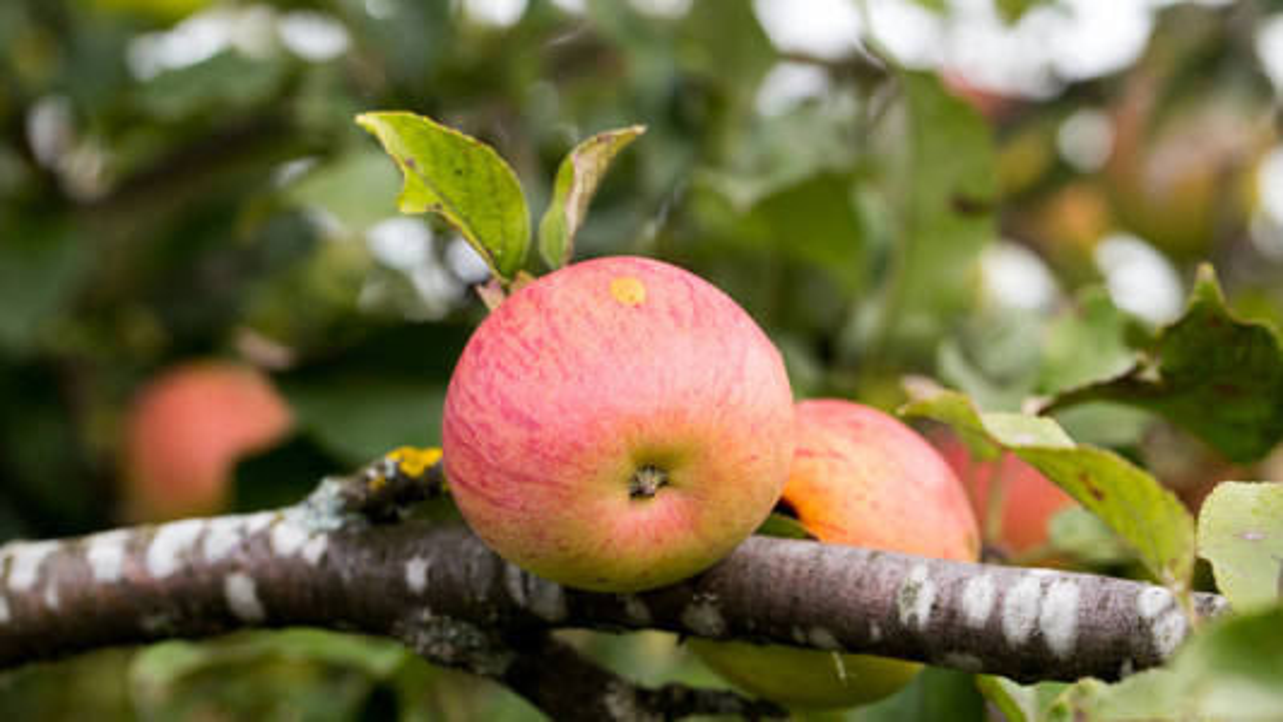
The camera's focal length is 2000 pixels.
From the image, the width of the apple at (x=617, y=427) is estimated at seven centimetres.
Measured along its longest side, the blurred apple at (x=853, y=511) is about seven centimetres.
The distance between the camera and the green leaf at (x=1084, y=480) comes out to forty-one centimetres.
